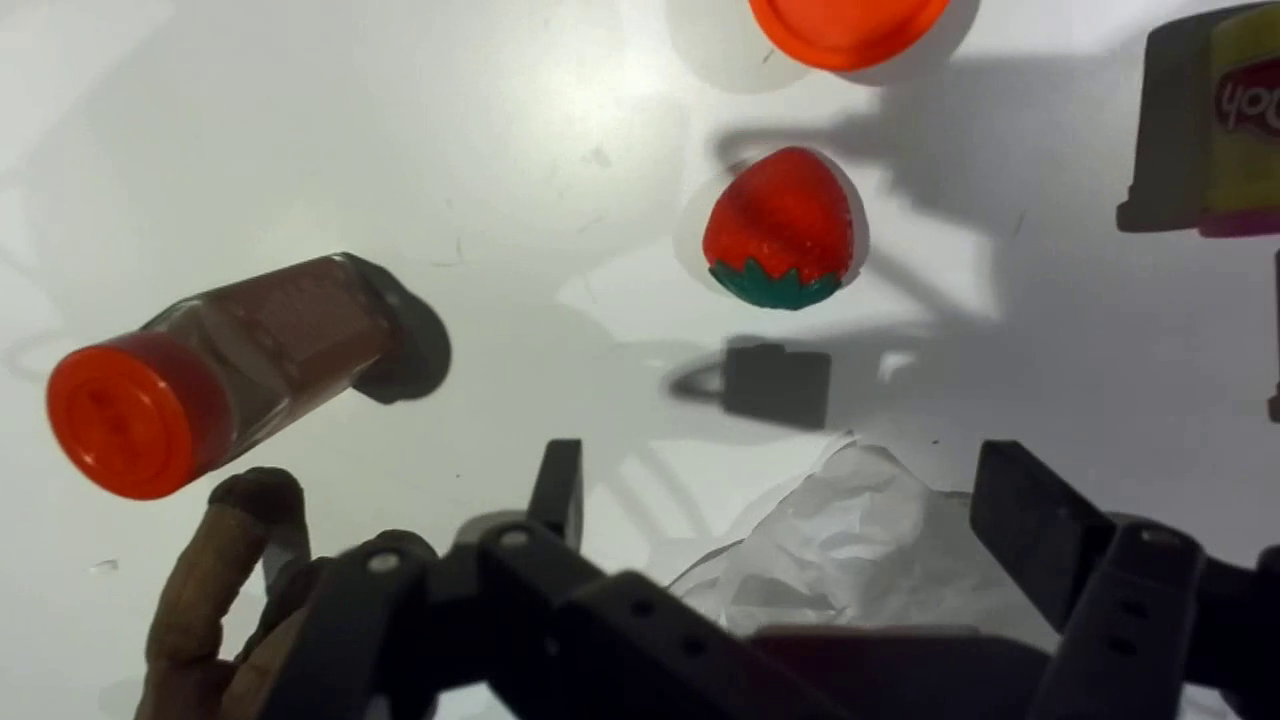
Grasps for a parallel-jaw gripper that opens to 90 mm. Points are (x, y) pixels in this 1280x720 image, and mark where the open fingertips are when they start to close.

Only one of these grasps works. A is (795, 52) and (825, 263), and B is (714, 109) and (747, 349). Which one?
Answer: B

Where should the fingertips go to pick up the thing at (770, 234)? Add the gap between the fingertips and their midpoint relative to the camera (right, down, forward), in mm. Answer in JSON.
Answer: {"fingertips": [[676, 225], [886, 233]], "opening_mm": 67, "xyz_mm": [44, -44, 238]}

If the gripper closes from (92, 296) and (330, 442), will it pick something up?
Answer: Yes

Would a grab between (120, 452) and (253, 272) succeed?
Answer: Yes

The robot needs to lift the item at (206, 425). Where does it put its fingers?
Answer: [[137, 279], [262, 483]]

